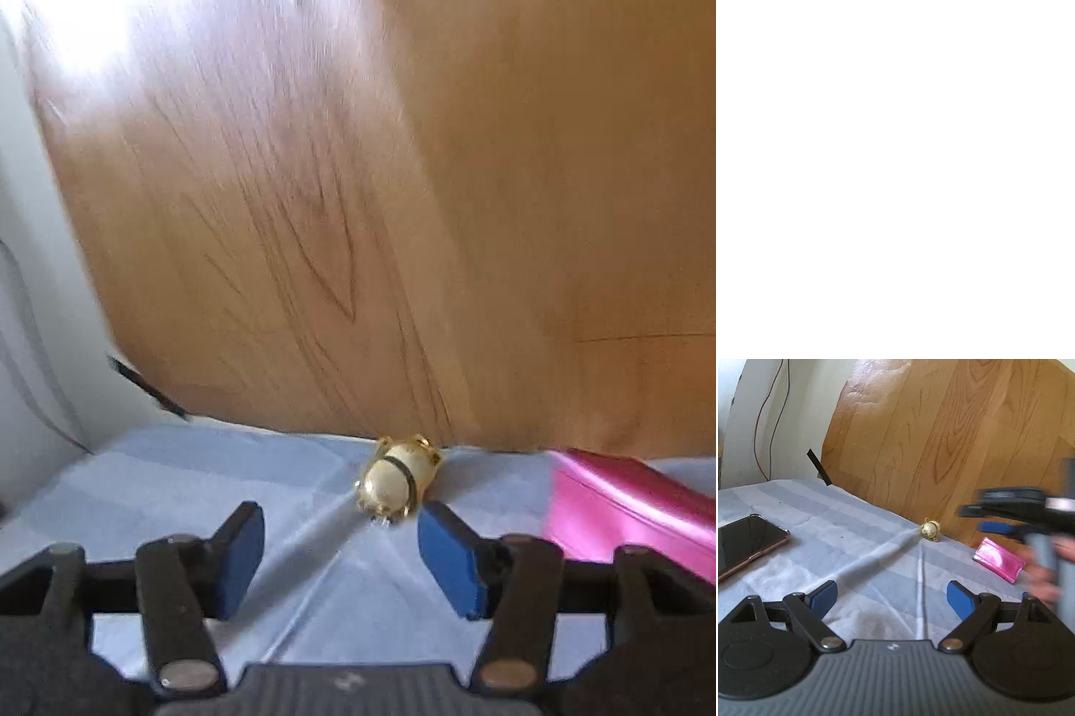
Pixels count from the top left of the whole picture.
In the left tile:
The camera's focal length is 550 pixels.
Edge to edge, the trinket located at 396,480 spans 36 mm.
From the case located at 647,521 to the trinket located at 396,480 it is 143 mm.
Physically, the trinket located at 396,480 is about 52 mm in length.
